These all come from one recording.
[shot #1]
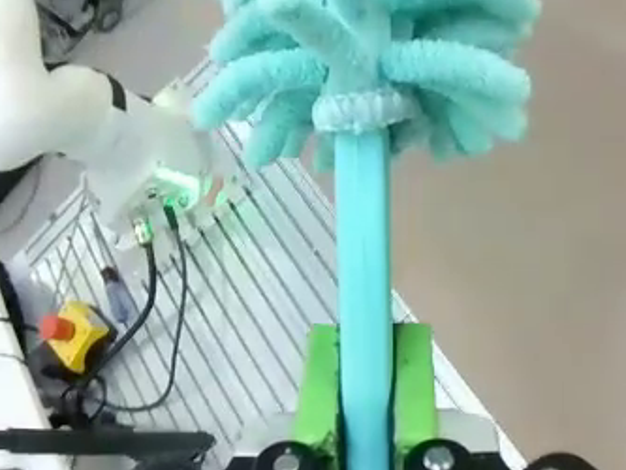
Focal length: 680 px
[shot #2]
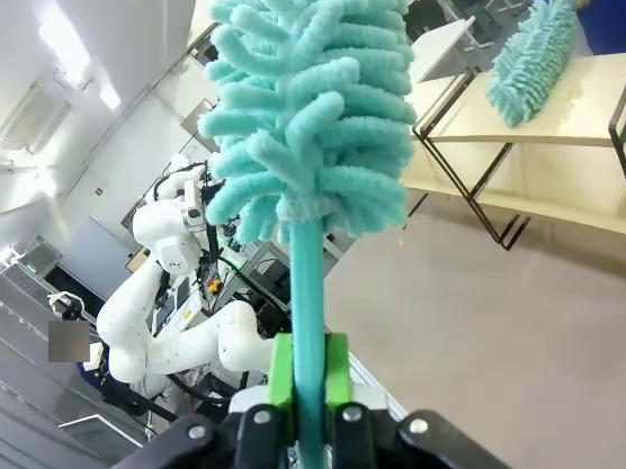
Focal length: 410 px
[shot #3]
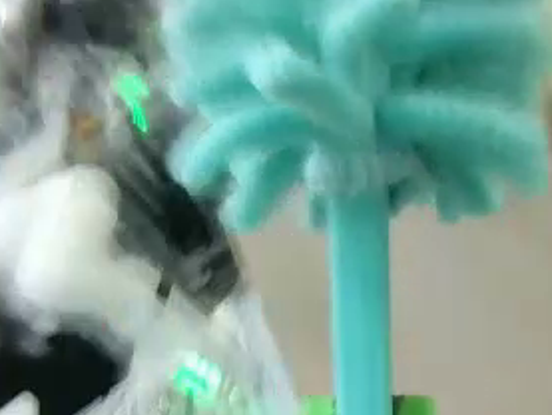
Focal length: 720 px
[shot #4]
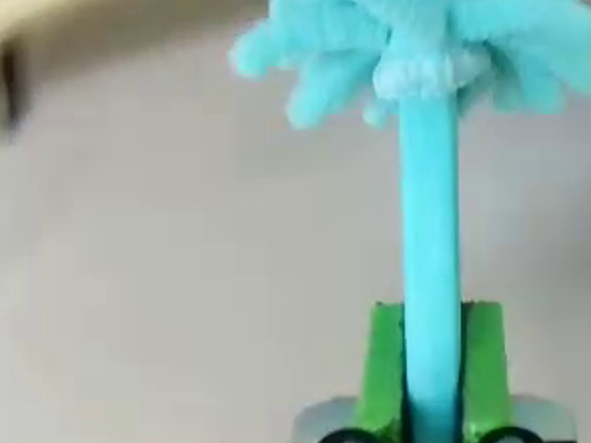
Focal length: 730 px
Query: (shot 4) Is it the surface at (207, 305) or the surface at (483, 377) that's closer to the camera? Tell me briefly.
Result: Looks like the surface at (483, 377).
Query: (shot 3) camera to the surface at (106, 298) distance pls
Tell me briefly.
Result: Depth: 40.2 inches.
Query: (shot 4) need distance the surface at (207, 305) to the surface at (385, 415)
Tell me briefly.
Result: About 12.4 inches apart.
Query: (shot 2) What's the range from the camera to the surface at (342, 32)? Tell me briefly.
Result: Depth: 4.6 inches.
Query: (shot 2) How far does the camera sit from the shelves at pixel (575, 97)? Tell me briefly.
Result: Roughly 18.4 inches from the viewpoint.
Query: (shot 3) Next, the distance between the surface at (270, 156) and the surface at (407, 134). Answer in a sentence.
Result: They're about 1.1 inches apart.
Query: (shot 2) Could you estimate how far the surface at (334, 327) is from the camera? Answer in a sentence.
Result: I'd say 46.3 inches.
